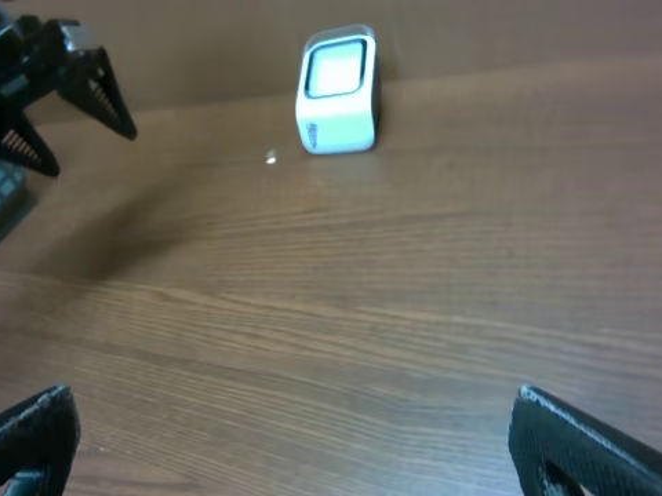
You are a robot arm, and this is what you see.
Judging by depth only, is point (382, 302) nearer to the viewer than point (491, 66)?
Yes
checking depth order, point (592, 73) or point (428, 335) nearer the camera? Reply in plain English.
Of point (592, 73) and point (428, 335), the lower depth value goes to point (428, 335).
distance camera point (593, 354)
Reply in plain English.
The distance from the camera to point (593, 354) is 31.2 centimetres.
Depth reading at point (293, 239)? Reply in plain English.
The distance between the lens and point (293, 239) is 46.0 centimetres.
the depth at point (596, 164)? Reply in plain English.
In this image, the depth of point (596, 164) is roughly 42.7 centimetres.
